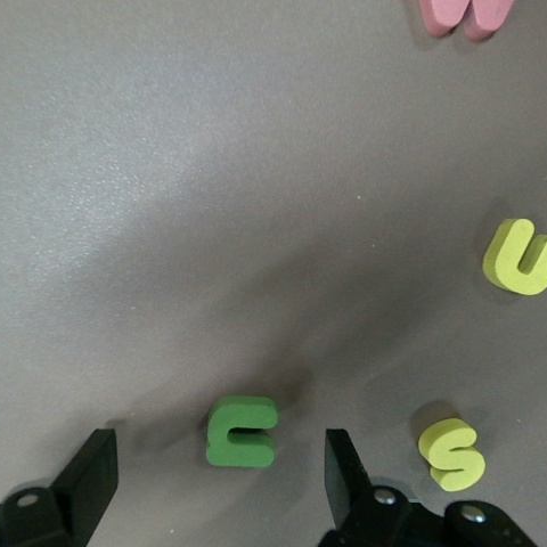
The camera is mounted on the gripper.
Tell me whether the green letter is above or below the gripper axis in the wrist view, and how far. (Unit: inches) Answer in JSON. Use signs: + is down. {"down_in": -0.3}
